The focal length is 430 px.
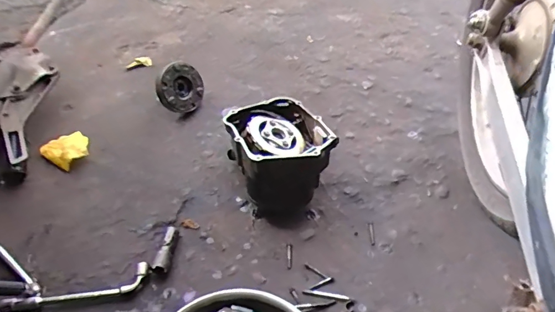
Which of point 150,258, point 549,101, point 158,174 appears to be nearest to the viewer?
point 549,101

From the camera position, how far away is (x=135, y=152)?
0.855 meters

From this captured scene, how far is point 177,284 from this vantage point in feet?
2.365

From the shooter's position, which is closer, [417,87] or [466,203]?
[466,203]

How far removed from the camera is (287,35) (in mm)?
1115

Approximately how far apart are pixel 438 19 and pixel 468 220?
2.059 ft

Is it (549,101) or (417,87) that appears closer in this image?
(549,101)

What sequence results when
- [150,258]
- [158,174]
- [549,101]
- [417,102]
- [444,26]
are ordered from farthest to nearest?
[444,26] → [417,102] → [158,174] → [150,258] → [549,101]

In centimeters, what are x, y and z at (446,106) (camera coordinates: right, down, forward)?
(38.2, -11.2, 96.2)

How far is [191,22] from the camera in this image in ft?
3.783

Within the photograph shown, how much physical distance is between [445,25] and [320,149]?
674mm

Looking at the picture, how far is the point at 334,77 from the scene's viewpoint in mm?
1036

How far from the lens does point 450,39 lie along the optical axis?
1101 millimetres

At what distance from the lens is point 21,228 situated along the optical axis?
2.564 ft

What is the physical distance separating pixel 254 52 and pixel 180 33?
220 millimetres

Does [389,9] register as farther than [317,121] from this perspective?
Yes

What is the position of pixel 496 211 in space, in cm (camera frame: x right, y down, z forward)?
(34.7, 8.8, 67.6)

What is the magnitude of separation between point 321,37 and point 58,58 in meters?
0.644

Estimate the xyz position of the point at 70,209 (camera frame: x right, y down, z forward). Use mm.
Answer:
(-394, 102, 808)

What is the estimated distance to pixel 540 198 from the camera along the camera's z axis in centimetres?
31.6

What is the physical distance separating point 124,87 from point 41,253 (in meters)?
0.423

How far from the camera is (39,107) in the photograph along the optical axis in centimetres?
93.5

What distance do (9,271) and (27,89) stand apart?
37.8cm
